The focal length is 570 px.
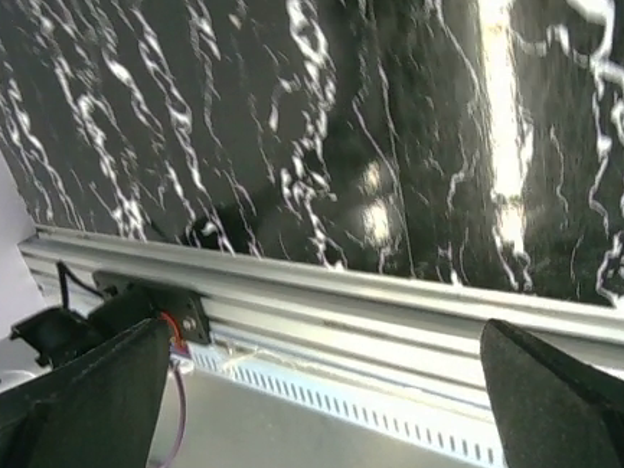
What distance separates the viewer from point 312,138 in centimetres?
41.0

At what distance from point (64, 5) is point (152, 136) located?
5.45 inches

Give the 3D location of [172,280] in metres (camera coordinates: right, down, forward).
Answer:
(-0.152, 0.051, 0.618)

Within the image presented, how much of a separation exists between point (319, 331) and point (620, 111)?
1.014ft

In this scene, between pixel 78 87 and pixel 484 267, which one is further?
pixel 78 87

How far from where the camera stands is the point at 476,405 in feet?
1.398

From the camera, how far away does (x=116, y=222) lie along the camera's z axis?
2.109ft

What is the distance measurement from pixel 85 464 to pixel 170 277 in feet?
1.751

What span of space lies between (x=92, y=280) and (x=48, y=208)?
108 millimetres

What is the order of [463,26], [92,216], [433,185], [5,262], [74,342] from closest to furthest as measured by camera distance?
[463,26] < [433,185] < [74,342] < [92,216] < [5,262]

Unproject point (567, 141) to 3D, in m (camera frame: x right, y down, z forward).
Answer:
(0.137, -0.050, 0.300)

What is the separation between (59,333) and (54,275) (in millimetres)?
294

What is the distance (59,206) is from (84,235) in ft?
0.154

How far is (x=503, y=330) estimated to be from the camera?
131 millimetres

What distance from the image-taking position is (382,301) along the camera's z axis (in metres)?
0.441

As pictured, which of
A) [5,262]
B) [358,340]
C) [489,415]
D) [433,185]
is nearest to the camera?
[433,185]

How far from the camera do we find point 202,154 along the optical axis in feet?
1.620

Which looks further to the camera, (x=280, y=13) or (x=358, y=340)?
(x=358, y=340)

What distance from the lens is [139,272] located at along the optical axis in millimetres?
652

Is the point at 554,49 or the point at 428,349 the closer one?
the point at 554,49

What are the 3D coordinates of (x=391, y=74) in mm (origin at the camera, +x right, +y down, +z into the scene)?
(49, -98, 348)

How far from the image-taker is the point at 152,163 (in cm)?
54.6

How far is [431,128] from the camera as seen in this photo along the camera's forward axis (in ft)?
1.140
